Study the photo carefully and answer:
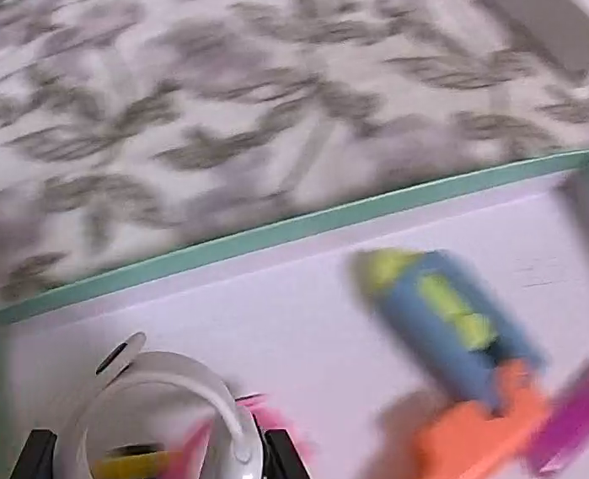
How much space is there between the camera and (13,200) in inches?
9.28

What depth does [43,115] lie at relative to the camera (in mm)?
262

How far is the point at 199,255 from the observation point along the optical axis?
0.199m

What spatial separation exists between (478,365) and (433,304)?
0.097 feet

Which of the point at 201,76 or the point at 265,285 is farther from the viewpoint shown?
the point at 201,76

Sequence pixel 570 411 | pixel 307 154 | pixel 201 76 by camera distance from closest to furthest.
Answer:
1. pixel 570 411
2. pixel 307 154
3. pixel 201 76

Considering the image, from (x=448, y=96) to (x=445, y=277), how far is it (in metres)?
0.115

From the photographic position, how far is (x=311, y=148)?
250 millimetres

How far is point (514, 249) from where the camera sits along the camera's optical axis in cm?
22.7

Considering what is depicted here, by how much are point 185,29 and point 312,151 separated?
0.376 ft

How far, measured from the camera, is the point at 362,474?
0.605 ft

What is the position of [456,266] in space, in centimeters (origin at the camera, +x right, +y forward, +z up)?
(6.6, 20.4, -0.9)

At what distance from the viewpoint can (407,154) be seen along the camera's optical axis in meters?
0.250

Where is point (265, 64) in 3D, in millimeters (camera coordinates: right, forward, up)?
(-12, 274, 96)

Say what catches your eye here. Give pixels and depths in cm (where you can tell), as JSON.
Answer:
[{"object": "white phone-like slab", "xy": [553, 10]}, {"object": "rocket toy", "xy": [452, 322], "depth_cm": 19.4}, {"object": "teal-rimmed white tray", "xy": [325, 229], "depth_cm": 21.1}]

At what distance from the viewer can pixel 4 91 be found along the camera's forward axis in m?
0.270

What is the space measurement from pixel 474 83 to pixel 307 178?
11.9 cm

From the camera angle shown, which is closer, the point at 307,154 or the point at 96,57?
the point at 307,154
